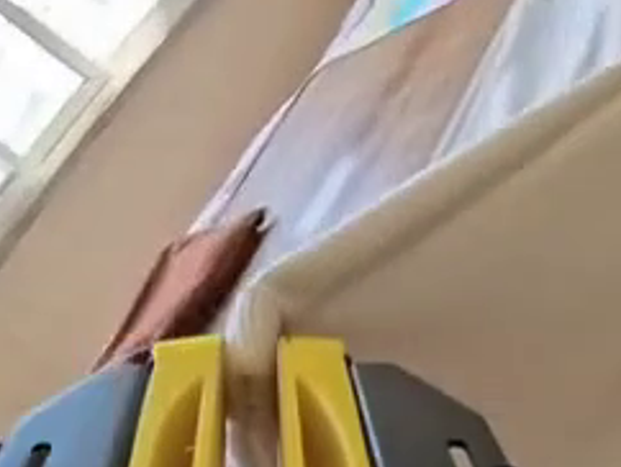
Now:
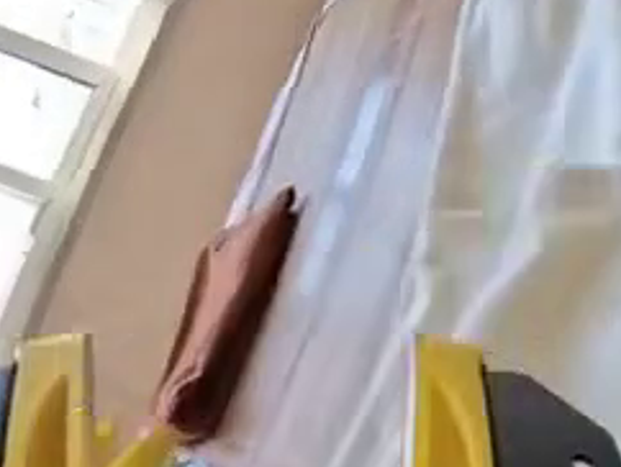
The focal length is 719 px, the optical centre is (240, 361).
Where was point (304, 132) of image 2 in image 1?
[280, 167]
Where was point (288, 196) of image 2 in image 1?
[258, 217]
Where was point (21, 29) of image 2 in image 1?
[33, 8]
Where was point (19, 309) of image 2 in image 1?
out of view
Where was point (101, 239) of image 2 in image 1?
[60, 219]
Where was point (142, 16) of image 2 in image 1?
[144, 27]
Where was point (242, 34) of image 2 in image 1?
[232, 68]
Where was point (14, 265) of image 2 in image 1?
out of view
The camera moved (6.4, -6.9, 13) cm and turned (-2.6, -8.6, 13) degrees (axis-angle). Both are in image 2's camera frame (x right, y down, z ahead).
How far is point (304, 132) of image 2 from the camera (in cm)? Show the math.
Match in image 1: (280, 167)
Lens distortion: too large to triangulate
Estimated depth ≈ 108.6 cm
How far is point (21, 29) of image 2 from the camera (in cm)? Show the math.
Match in image 1: (33, 8)
Lens distortion: too large to triangulate
Estimated depth ≈ 186.6 cm
